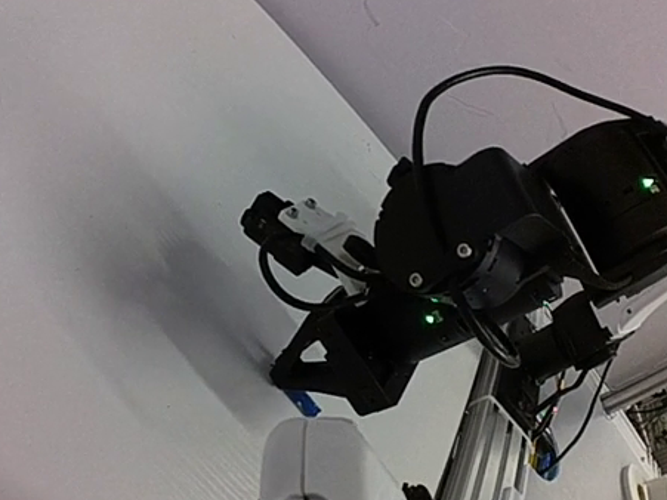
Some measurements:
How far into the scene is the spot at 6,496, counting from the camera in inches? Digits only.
7.6

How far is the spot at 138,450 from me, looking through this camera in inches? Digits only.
10.2

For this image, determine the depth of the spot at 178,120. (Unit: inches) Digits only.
17.4

